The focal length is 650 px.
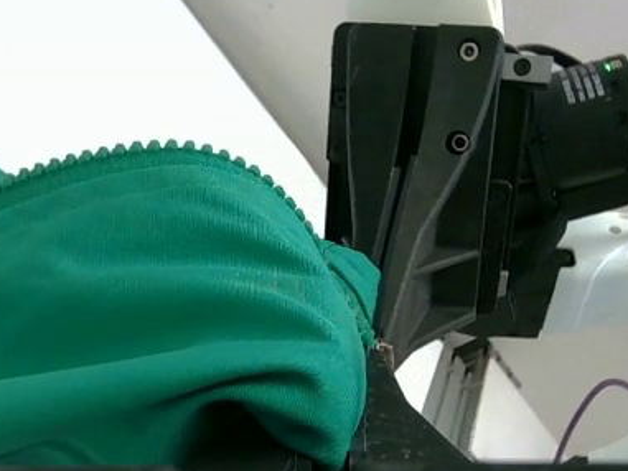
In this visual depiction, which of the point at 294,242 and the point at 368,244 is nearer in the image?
the point at 294,242

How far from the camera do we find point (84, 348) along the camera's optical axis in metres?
0.098

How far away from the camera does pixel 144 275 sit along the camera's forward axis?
97mm

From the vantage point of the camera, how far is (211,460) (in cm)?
8.3

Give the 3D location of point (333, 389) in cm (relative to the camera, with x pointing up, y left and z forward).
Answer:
(-2.1, -0.3, 8.9)

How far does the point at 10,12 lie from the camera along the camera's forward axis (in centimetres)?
54.6

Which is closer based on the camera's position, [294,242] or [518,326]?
[294,242]

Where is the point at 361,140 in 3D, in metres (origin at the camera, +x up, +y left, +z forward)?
(0.031, -0.016, 0.215)

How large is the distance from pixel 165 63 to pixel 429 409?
0.459 meters

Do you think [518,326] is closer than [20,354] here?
No

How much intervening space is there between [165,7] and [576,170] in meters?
0.562

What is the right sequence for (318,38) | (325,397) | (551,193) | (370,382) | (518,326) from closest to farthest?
(325,397) → (370,382) → (551,193) → (518,326) → (318,38)

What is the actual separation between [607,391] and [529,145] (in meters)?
0.670

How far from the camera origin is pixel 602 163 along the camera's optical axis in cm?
28.3

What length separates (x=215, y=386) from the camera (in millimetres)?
89

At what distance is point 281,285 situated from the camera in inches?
3.85

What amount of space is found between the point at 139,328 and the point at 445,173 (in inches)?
5.12

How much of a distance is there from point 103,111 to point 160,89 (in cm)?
8.8

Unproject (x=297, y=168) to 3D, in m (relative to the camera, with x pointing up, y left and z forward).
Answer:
(0.076, 0.017, 0.756)

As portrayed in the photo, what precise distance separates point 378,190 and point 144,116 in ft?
1.444

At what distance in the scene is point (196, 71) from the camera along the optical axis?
2.308 ft

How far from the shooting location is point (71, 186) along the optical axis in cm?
10.8

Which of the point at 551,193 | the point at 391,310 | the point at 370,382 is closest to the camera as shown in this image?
the point at 370,382
